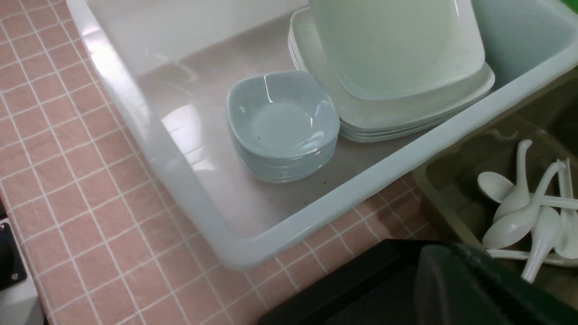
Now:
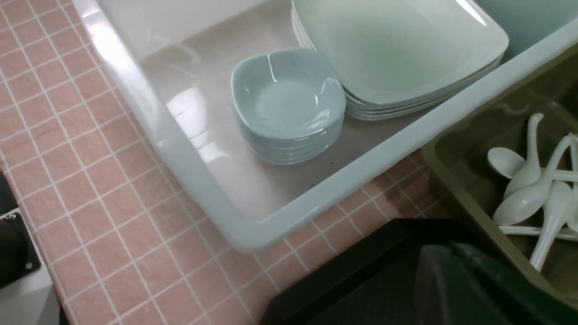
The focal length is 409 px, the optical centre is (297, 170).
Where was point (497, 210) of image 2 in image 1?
[486, 233]
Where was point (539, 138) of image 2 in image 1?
[528, 164]
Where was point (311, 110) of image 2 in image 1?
[306, 131]
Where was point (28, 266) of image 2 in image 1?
[14, 277]
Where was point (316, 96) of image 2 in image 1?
[311, 118]
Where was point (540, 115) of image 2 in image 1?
[529, 142]
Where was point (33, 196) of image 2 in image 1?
[23, 207]
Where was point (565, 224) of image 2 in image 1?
[552, 249]
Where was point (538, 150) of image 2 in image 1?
[527, 176]
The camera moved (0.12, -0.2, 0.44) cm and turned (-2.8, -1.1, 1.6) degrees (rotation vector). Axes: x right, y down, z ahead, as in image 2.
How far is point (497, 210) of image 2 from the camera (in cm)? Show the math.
Same point in image 1: (486, 233)
Lens distortion: small
Corrected for the turn = (486, 233) rotated by (2.8, 1.1, -1.6) degrees = (496, 208)
Parallax in y = 208 - 210 = -2 px, too small to triangulate
Estimated depth ~ 48.2 cm
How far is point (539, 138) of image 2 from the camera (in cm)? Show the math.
Same point in image 1: (528, 164)
Lens distortion: small
Corrected for the turn = (528, 164) rotated by (2.8, 1.1, -1.6) degrees = (538, 137)
Parallax in x = 538 - 539 = -1 px, too small to triangulate
Estimated depth ~ 54.1 cm
